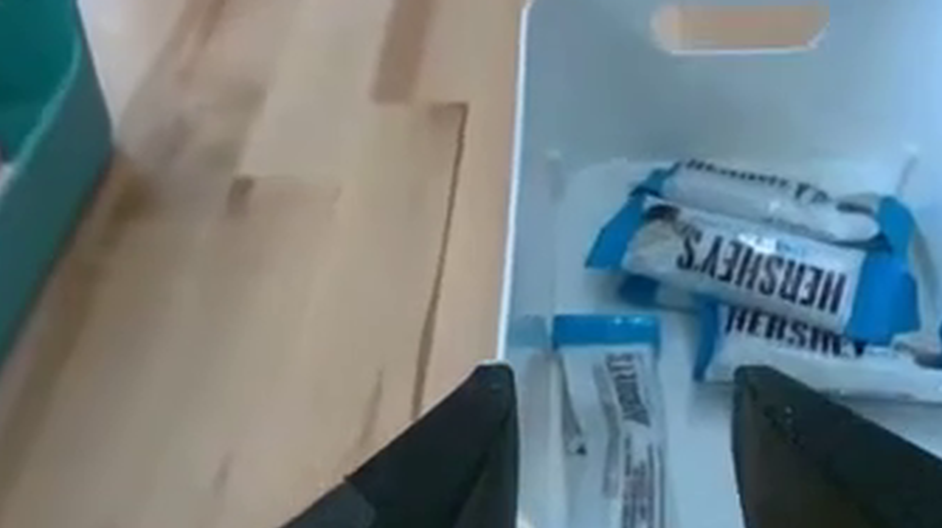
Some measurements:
The sideways direction that takes the gripper toward the white bin near (864, 96) is right.
The side of the image the white bin near (864, 96) must move toward to reach the blue-and-white packet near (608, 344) is the left.
For the white bin near (864, 96) versus the blue-and-white packet in the camera frame, the vertical direction is up.
